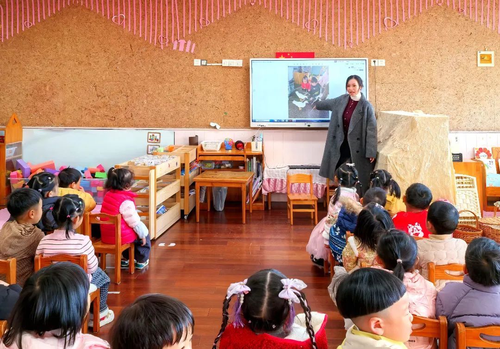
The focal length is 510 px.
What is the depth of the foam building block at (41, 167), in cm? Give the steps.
Edge pixels: (30, 169), (55, 164)
True size ≈ 32.7 cm
Size in the image = √((55 − 30)² + (169 − 164)²) = 25 px
Depth = focal length × true size / size in the image = 510 × 32.7 / 25 = 667.1 cm
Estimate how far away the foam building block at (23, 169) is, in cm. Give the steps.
Edge pixels: (16, 159), (29, 175)
True size ≈ 26.4 cm
Size in the image = √((29 − 16)² + (175 − 159)²) = 21 px
Depth = focal length × true size / size in the image = 510 × 26.4 / 21 = 641.1 cm
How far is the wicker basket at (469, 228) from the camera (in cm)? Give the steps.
Edge pixels: (467, 209), (467, 243)
True size ≈ 23.6 cm
Size in the image = 243 − 209 = 34 px
Depth = focal length × true size / size in the image = 510 × 23.6 / 34 = 354.0 cm
